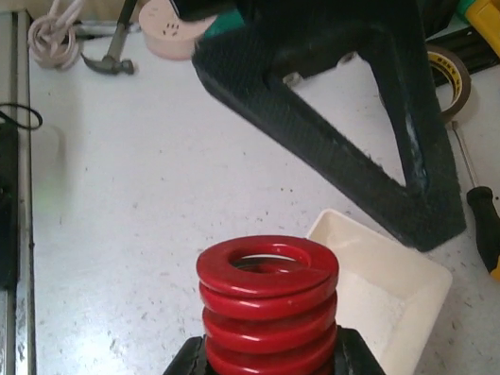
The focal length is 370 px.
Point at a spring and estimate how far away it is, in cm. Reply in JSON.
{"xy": [270, 306], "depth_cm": 7.1}
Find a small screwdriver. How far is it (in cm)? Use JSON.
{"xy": [497, 249], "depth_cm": 32.7}
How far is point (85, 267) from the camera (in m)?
0.339
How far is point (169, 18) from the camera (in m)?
0.458
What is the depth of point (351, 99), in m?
0.439
